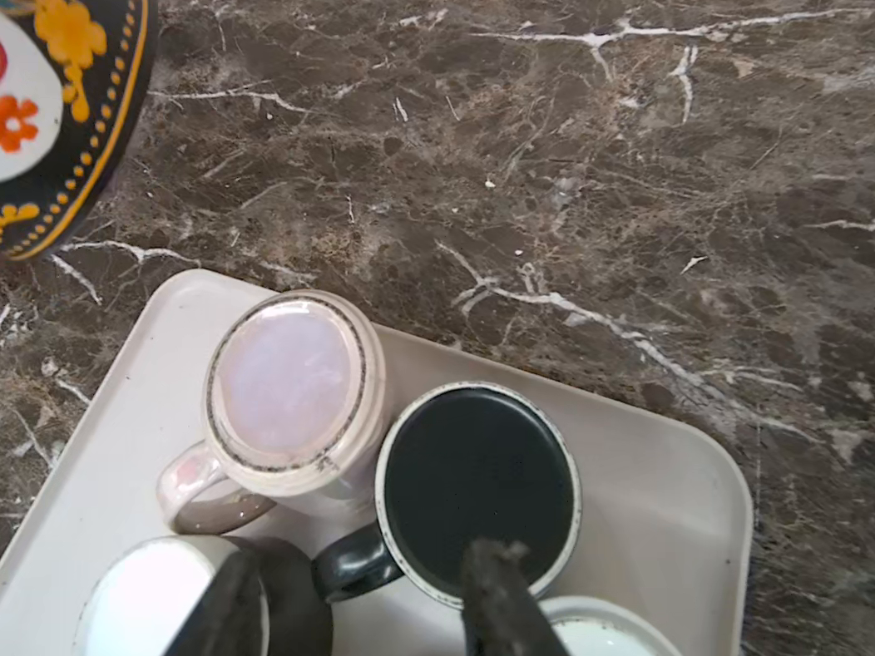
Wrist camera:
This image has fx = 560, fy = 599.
- Which is nearer to bumping into the top border of the picture: the white mug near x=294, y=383 or the handle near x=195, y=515?
- the white mug
- From the camera's own point of view, is the white mug toward its right or left?
- left
